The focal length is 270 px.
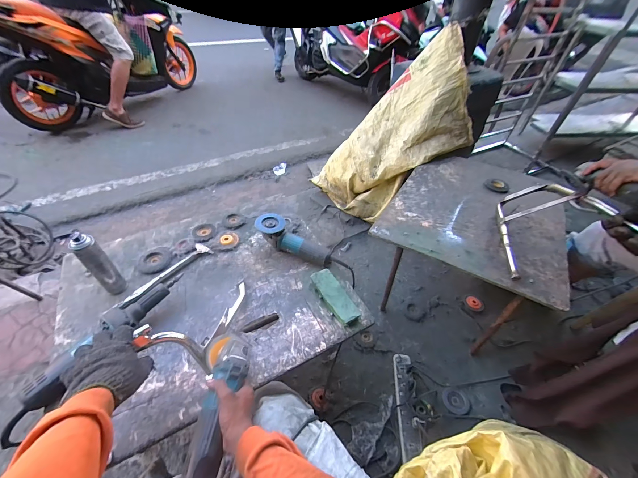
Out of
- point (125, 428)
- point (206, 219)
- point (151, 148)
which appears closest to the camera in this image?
point (125, 428)

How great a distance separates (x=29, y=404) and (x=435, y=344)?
1.190 metres

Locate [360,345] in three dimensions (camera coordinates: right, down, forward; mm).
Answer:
(166, 425, 1086)

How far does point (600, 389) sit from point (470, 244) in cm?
53.3

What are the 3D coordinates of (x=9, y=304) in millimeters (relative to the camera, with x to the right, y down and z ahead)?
(-1299, 276, 1147)

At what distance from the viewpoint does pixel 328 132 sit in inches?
96.51

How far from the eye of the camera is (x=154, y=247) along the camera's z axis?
0.913 m

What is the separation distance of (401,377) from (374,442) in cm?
22.6

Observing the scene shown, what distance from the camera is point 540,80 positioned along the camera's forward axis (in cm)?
210.9

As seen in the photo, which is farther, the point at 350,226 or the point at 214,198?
the point at 214,198

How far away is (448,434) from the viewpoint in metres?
0.865

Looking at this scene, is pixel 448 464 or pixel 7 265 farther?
pixel 7 265

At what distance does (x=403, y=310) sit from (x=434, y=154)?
73.4 cm

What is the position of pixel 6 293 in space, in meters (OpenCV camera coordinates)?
(-1.334, 0.234, 1.167)

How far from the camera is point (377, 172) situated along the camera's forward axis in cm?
137.9

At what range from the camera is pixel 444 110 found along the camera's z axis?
1.252 metres

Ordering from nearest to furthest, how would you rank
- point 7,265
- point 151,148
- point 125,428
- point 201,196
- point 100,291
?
1. point 125,428
2. point 100,291
3. point 7,265
4. point 201,196
5. point 151,148

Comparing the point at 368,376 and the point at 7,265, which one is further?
the point at 7,265

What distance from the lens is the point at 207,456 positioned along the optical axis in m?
0.469

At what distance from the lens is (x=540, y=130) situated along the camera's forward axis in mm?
2136

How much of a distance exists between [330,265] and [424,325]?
55.8 centimetres

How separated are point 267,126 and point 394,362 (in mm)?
2310

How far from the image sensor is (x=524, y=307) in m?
1.159
